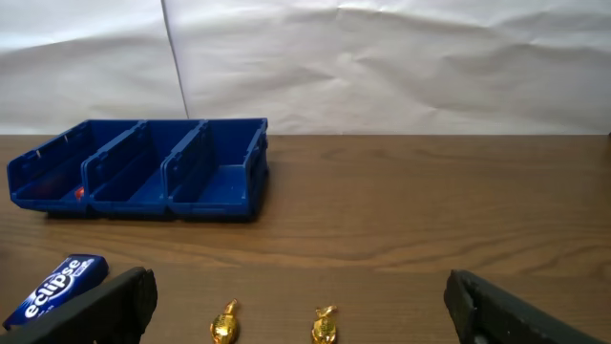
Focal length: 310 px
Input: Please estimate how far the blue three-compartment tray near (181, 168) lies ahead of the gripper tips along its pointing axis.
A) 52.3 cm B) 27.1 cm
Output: B
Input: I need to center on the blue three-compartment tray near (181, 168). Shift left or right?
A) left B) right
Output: A
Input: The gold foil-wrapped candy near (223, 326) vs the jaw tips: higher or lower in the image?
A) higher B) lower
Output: B
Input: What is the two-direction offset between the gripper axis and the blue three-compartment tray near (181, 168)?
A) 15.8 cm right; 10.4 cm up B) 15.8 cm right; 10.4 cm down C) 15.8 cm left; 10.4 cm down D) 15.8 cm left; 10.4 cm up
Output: C
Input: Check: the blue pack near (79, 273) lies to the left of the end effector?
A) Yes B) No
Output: A
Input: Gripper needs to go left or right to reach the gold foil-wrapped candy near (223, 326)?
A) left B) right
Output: A
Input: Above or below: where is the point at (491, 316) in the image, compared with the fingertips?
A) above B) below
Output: B
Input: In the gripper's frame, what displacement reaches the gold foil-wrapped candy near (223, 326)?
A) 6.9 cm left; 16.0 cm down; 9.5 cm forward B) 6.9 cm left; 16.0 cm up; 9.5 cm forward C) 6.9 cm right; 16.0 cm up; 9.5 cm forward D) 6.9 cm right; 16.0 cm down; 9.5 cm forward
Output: A
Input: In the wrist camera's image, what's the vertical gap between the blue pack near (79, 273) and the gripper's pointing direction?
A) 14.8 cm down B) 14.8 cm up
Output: A
